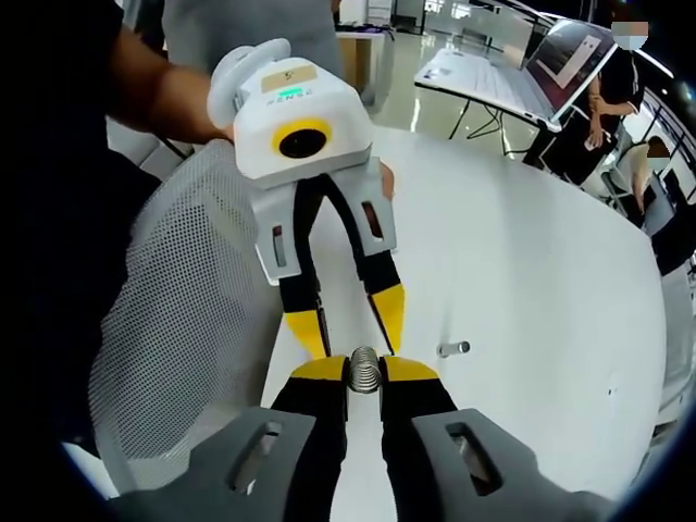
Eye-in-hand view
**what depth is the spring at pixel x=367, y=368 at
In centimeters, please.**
10.4 centimetres.

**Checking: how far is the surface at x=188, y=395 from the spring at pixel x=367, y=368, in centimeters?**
20.5 centimetres.

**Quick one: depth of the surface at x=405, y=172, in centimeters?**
35.9 centimetres.

